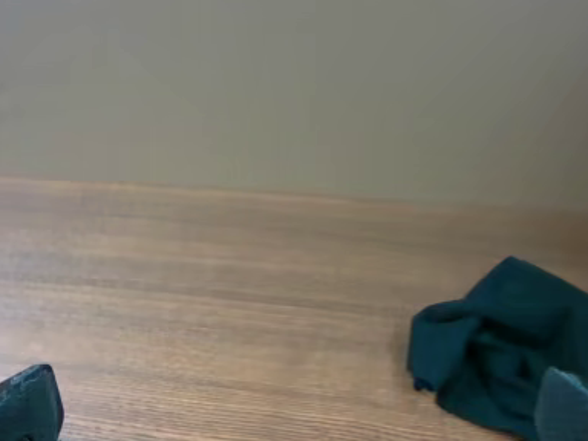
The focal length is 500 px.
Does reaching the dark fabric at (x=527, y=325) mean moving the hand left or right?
Right, that's it.
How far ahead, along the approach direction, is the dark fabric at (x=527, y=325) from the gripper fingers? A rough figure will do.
20 cm or so.
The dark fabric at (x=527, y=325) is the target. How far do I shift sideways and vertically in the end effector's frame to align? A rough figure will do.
It's 15 cm to the right and 14 cm down.
